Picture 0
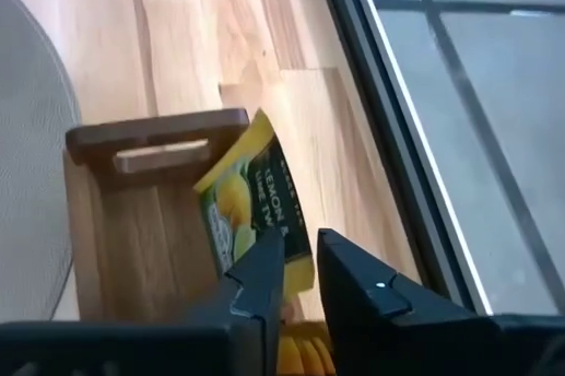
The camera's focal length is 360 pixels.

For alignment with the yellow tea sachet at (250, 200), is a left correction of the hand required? Yes.
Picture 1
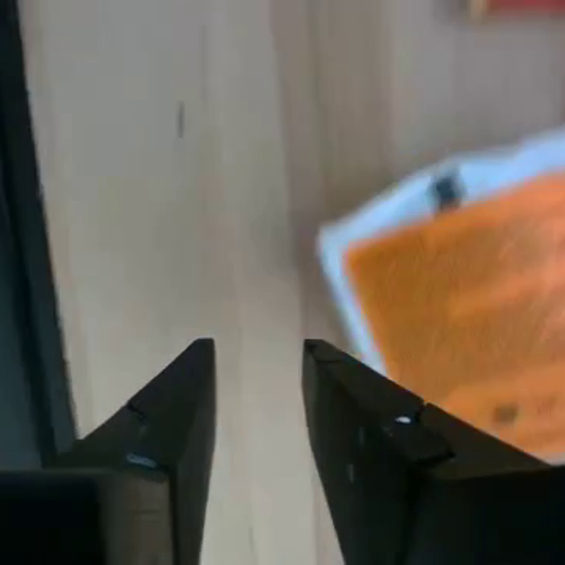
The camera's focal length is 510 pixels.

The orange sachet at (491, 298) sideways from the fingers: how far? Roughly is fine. 56 mm right.
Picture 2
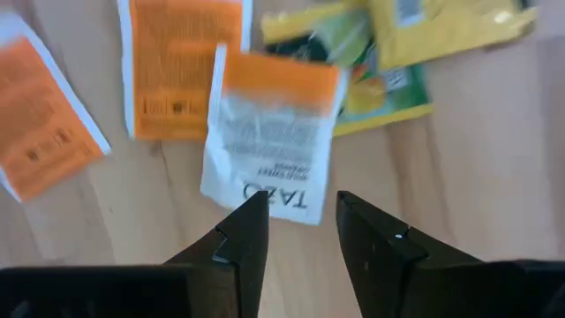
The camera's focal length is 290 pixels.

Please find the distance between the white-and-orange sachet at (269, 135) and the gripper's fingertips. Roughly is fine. Approximately 47 mm.
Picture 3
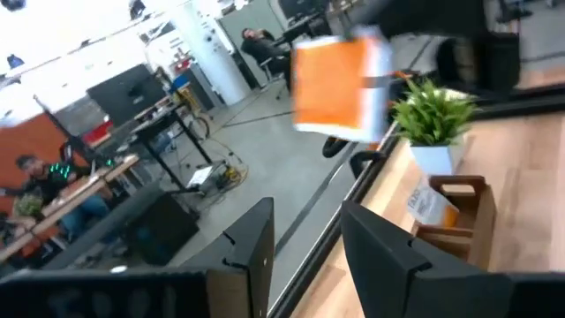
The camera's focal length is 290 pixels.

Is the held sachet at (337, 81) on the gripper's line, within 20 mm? No.
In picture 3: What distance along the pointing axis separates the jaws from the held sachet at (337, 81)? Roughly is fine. Approximately 103 mm.
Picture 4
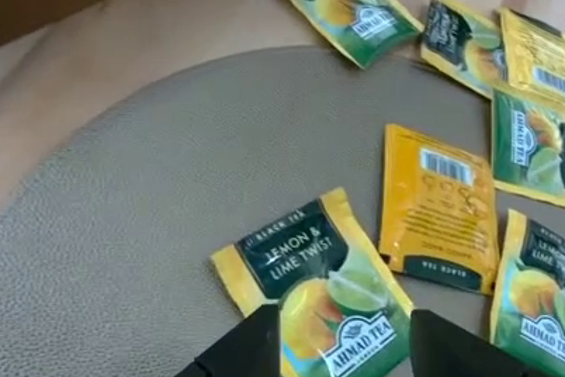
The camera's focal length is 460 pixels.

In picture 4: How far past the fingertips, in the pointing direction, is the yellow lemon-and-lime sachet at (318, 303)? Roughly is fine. Approximately 64 mm.
